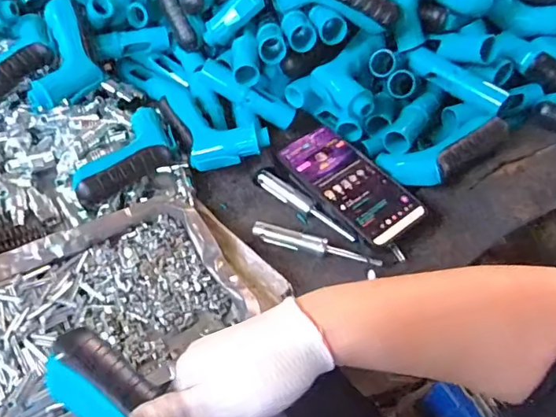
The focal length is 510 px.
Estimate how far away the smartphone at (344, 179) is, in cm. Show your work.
Opposite edges: (292, 141), (406, 233)
Real size across the line of sight ≈ 15.5 cm
Size in pixels = √((406 - 292)² + (233 - 141)²) = 146 px
Distance = focal length · real size / size in pixels = 510 · 15.5 / 146 = 54.1 cm
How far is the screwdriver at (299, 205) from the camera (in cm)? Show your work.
Opposite edges: (257, 174), (356, 240)
Real size across the line of sight ≈ 12.7 cm
Size in pixels = √((356 - 257)² + (240 - 174)²) = 119 px
Distance = focal length · real size / size in pixels = 510 · 12.7 / 119 = 54.4 cm
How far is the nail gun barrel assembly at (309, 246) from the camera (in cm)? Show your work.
Opposite edges: (251, 229), (382, 263)
Real size across the line of sight ≈ 13.5 cm
Size in pixels = √((382 - 251)² + (263 - 229)²) = 135 px
Distance = focal length · real size / size in pixels = 510 · 13.5 / 135 = 51.0 cm
